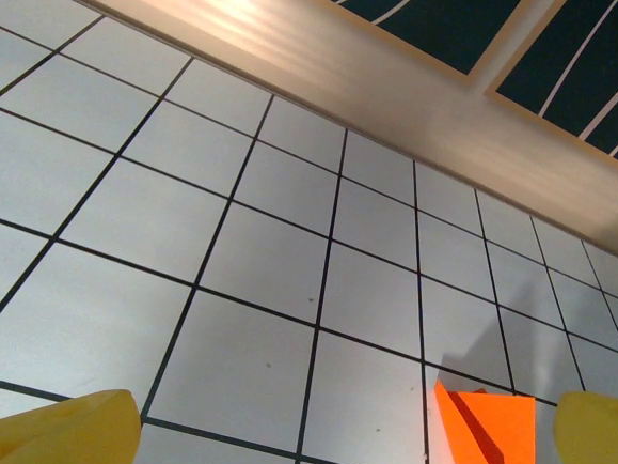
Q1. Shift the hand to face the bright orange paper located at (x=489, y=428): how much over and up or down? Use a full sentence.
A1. Along its own axes, the gripper should go toward the bright orange paper located at (x=489, y=428) by 10.7 centimetres to the right and 17.5 centimetres down.

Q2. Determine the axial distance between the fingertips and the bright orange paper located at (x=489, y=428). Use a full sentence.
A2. Looking down the gripper's axis, the fingertips are behind the bright orange paper located at (x=489, y=428) by 15.2 centimetres.

